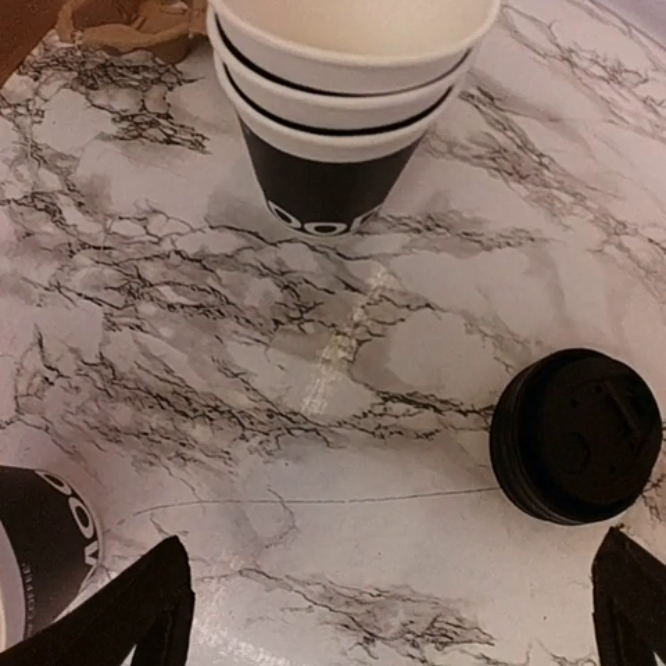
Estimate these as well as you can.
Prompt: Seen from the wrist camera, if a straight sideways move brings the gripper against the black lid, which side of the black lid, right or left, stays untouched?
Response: right

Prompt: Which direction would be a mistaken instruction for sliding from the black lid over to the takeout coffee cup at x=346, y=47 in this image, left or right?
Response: right

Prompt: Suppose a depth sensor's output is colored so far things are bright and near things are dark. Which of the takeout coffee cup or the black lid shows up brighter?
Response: the black lid

